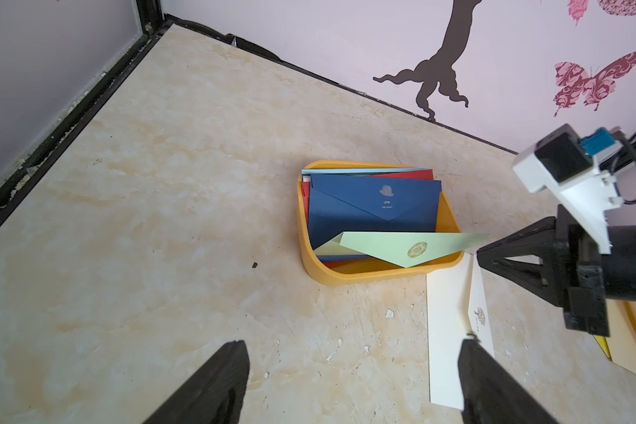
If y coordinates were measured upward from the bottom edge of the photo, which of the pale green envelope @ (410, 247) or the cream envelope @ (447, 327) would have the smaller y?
the cream envelope
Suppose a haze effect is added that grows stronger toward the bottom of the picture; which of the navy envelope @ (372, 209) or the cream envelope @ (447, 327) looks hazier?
the cream envelope
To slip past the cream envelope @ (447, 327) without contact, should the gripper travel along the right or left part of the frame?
left
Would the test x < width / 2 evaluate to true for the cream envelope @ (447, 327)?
no
